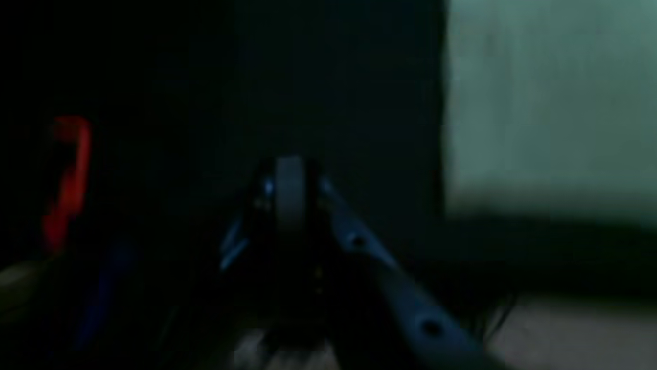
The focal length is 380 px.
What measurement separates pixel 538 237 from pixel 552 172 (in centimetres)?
4.2

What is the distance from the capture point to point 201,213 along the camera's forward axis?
0.23 meters

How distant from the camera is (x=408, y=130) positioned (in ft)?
0.83

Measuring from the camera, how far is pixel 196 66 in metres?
0.27

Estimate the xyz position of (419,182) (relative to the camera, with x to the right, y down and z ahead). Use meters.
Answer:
(0.055, -0.001, 0.243)

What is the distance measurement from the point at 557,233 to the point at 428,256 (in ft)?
0.24

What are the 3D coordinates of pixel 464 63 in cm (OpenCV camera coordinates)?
(8.9, -8.0, 26.9)

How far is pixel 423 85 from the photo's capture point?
26.3cm

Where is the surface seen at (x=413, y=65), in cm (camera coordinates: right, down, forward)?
(5.6, -8.0, 26.8)

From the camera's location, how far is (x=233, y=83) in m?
0.26

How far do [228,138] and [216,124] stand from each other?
0.01 meters

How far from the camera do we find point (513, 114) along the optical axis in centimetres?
25.8

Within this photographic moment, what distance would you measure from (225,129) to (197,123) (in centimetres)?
2.0

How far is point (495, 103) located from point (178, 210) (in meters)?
0.21

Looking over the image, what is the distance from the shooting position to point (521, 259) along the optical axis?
0.23m

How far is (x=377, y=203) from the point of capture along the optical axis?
238 mm

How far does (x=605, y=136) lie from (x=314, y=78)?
18.4 centimetres

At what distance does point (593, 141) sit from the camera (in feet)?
0.83
